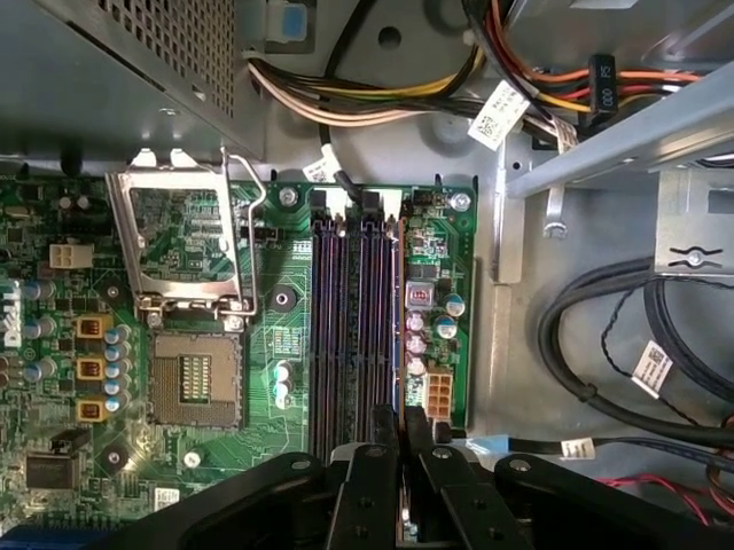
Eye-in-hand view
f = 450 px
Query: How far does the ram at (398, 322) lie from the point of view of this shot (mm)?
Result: It's 188mm away.
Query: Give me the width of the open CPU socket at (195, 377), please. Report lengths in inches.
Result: That'd be about 1.6in.
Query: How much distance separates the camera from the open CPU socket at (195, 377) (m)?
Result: Around 0.198m.
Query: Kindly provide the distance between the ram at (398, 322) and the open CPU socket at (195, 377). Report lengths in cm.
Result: About 9.2cm apart.
